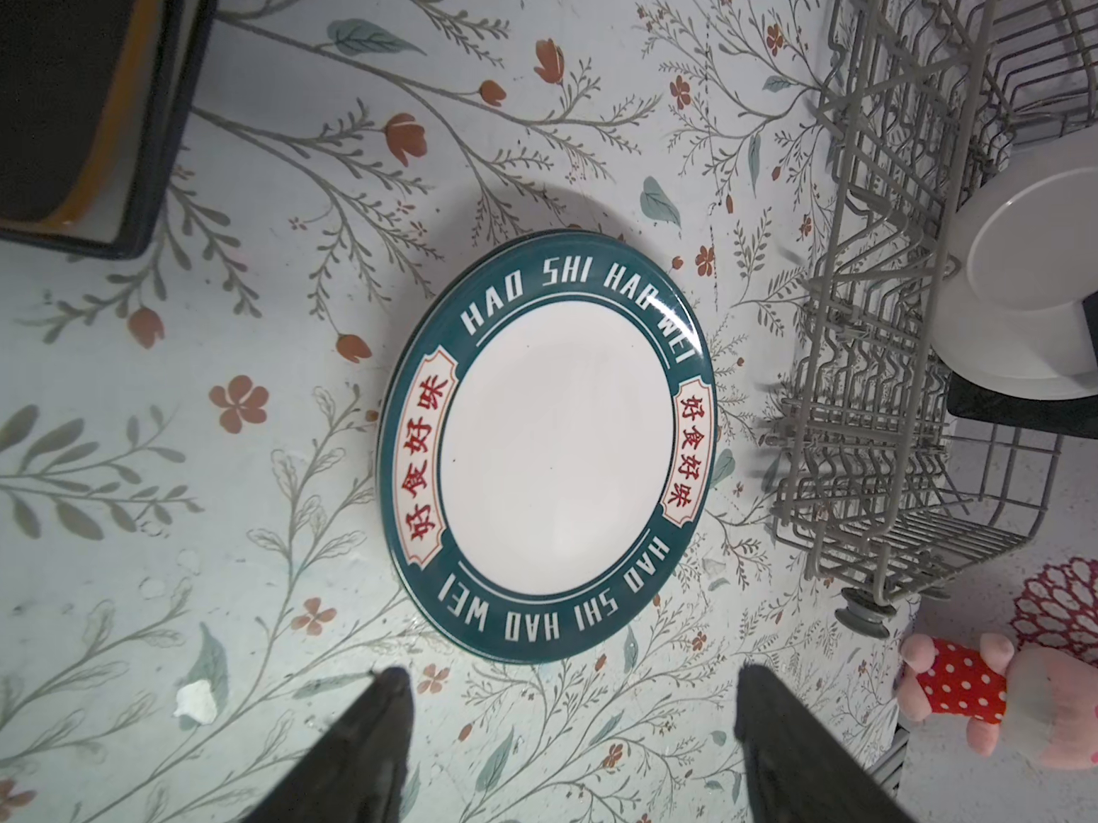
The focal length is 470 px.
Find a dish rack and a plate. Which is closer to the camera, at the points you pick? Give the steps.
Dish rack: pixel (977, 72), depth ≈ 33.3 cm
Plate: pixel (547, 432), depth ≈ 21.3 cm
Comparison: 21.3 < 33.3
Answer: plate
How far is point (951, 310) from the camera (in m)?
0.407
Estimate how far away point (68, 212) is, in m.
0.097
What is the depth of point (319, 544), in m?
0.172
